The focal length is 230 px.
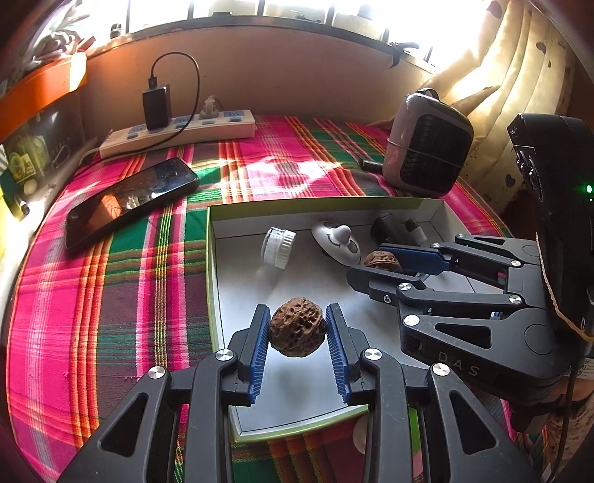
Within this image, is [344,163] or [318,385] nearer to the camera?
[318,385]

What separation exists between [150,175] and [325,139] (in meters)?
0.276

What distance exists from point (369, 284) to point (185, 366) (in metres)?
0.124

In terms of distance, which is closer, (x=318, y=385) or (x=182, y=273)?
(x=318, y=385)

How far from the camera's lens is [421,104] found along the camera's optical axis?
190 mm

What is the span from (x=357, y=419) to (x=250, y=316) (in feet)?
0.314

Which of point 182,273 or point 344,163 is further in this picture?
point 344,163

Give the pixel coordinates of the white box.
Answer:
[219, 282]

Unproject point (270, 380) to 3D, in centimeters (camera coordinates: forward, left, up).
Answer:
(11.7, 1.5, -7.4)

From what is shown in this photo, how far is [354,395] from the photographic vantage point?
6.4 centimetres

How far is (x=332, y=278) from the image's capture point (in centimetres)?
17.0

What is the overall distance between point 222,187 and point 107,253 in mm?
133

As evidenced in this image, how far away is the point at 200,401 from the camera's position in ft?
0.174

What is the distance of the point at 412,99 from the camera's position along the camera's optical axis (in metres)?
0.195

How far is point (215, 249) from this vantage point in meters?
0.166

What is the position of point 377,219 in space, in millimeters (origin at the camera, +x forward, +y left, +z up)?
(188, -69, 28)

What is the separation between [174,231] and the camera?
0.577 feet

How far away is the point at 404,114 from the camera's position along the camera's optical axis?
0.682ft

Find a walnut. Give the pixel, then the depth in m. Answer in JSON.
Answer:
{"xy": [297, 327], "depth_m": 0.105}
